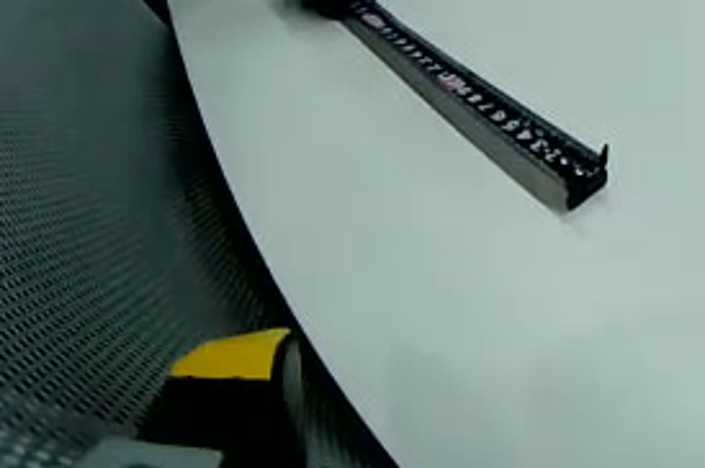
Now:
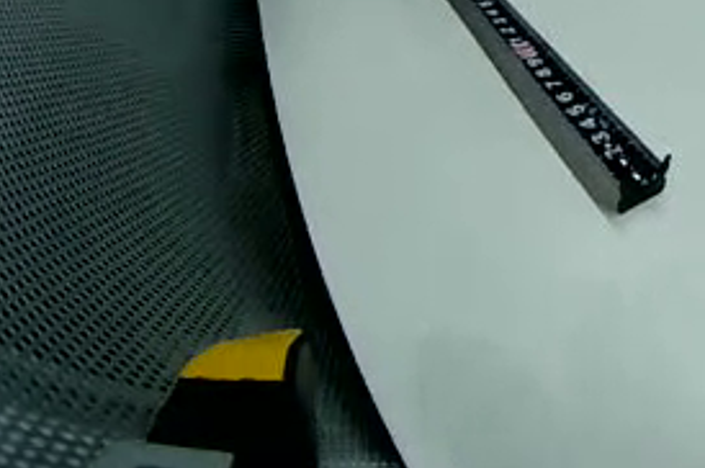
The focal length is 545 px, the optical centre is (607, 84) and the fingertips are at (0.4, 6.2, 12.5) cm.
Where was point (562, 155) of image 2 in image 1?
[503, 167]
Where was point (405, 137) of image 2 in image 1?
[349, 174]
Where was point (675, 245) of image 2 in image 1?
[628, 237]
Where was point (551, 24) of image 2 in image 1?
[473, 57]
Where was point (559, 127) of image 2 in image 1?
[497, 143]
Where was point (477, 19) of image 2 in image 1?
[402, 62]
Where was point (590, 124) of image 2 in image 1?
[527, 135]
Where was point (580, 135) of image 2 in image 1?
[519, 146]
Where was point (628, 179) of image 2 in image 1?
[572, 176]
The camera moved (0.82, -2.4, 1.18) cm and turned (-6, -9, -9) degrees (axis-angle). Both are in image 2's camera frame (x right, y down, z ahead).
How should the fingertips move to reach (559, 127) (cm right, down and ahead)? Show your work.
In image 1: (497, 143)
Lens distortion: small
Without the rotation = (497, 143) rotated by (6, 9, 9) degrees = (581, 74)
Disparity in y = 74 - 127 = -53 px
Pixels from centre = 74 - 84 = -10 px
Depth = (focal length * move down - pixels from centre * move ahead) / disparity = (545 * (-2.4) - (-10) * 1.18) / (-53) = (-1308 - (-11.8)) / (-53) = -1296.2 / (-53) = 24.5 cm
Right of the camera = (x - centre x) * depth / focal length = (559 - 607) * 24.5 / 545 = -2.2 cm
Down from the camera = (y - centre y) * depth / focal length = (127 - 84) * 24.5 / 545 = 1.9 cm
Offset = (right, down, depth) - fingertips = (-2.2, 1.9, 24.5) - (0.4, 6.2, 12.5) = (-2.6, -4.3, 12.0) cm
Between the fingers? no
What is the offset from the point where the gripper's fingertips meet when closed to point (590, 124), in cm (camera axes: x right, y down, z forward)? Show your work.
In image 1: (527, 135)
Lens distortion: small
Without the rotation = (527, 135) rotated by (6, 9, 9) degrees = (611, 71)
Disparity in y = 71 - 124 = -53 px
Pixels from centre = 71 - 84 = -13 px
Depth = (focal length * move down - pixels from centre * move ahead) / disparity = (545 * (-2.4) - (-13) * 1.18) / (-53) = (-1308 - (-15.34)) / (-53) = -1292.66 / (-53) = 24.4 cm
Right of the camera = (x - centre x) * depth / focal length = (590 - 607) * 24.4 / 545 = -0.8 cm
Down from the camera = (y - centre y) * depth / focal length = (124 - 84) * 24.4 / 545 = 1.8 cm
Offset = (right, down, depth) - fingertips = (-0.8, 1.8, 24.4) - (0.4, 6.2, 12.5) = (-1.2, -4.4, 11.9) cm
Between the fingers? no
